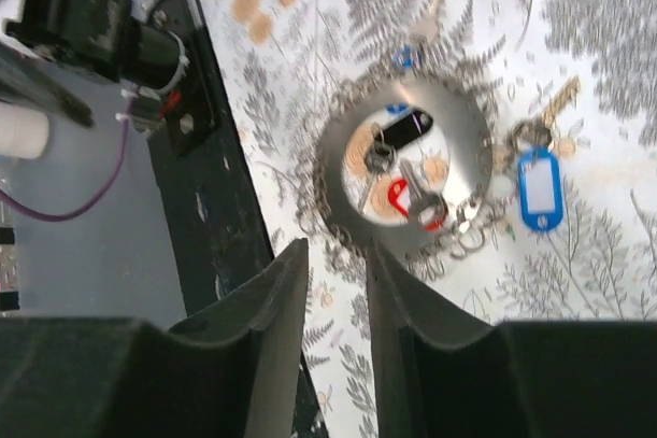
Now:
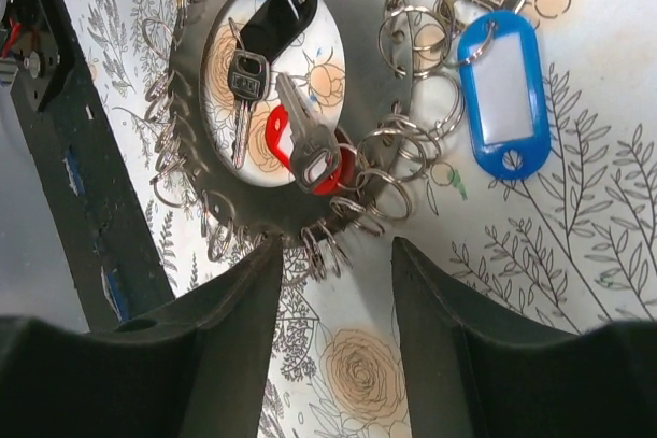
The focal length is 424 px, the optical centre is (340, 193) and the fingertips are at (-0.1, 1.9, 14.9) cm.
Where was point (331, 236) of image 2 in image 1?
[427, 257]
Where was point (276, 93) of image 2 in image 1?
[398, 169]
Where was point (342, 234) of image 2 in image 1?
[434, 256]
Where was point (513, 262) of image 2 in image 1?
[539, 275]
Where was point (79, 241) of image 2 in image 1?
[195, 255]
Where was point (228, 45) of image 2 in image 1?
[365, 137]
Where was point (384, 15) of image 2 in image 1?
[477, 138]
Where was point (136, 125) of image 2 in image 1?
[275, 176]
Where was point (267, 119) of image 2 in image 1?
[388, 184]
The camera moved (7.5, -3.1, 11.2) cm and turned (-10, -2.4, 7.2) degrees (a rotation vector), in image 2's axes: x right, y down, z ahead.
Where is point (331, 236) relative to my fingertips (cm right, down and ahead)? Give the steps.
In image 1: (427, 257)
Lens distortion: small
Corrected for the turn = (427, 257) rotated by (10, 2.4, -7.2) degrees = (448, 170)
Disparity in x = 448 − 331 = 117 px
Pixels from centre = 448 − 340 = 108 px
Depth = (focal length × move right − pixels from centre × move ahead) ÷ disparity = (424 × 7.5 − 108 × 11.2) ÷ 117 = (3180 − 1209.6) ÷ 117 = 1970.4 ÷ 117 = 16.8 cm
Right of the camera = (x − centre x) × depth ÷ focal length = (331 − 340) × 16.8 ÷ 424 = -0.4 cm
Down from the camera = (y − centre y) × depth ÷ focal length = (236 − 193) × 16.8 ÷ 424 = 1.7 cm
From the fingertips = (right, down, depth) − fingertips = (-0.4, 1.7, 16.8) − (-0.1, 1.9, 14.9) = (-0.3, -0.2, 1.9) cm
Between the fingers? maybe
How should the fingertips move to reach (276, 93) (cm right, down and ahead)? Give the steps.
In image 1: (398, 169)
Lens distortion: small
Corrected for the turn = (398, 169) rotated by (10, 2.4, -7.2) degrees = (410, 84)
Disparity in x = 410 − 276 = 134 px
Pixels from centre = 410 − 340 = 70 px
Depth = (focal length × move right − pixels from centre × move ahead) ÷ disparity = (424 × 7.5 − 70 × 11.2) ÷ 134 = (3180 − 784) ÷ 134 = 2396 ÷ 134 = 17.9 cm
Right of the camera = (x − centre x) × depth ÷ focal length = (276 − 340) × 17.9 ÷ 424 = -2.7 cm
Down from the camera = (y − centre y) × depth ÷ focal length = (93 − 193) × 17.9 ÷ 424 = -4.2 cm
From the fingertips = (right, down, depth) − fingertips = (-2.7, -4.2, 17.9) − (-0.1, 1.9, 14.9) = (-2.6, -6.1, 3.0) cm
Between the fingers? no
